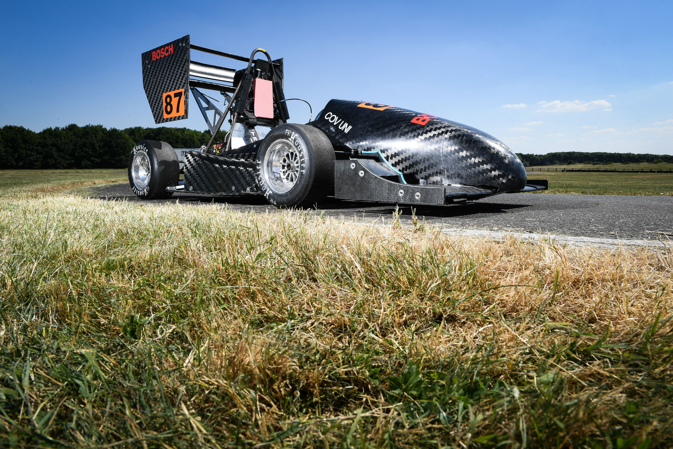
How far is the race car from me, looking through this camera?

Its depth is about 2.84 m.

Pixel (519, 305) or the nose cone, which one's closer?

That would be pixel (519, 305).

Find the depth of the slick racing tire near (295, 166).

3.03 m.

in the picture how much farther away the carbon fiber bodywork near (423, 146) is than pixel (316, 383)

About 1.76 m.

What's the distance from my viewpoint to pixel (412, 380)?

0.99 m, roughly.

What's the spatial distance between the carbon fiber bodywork near (423, 146) and the slick racing tire near (295, 166)?

Best guess: 0.81 m.

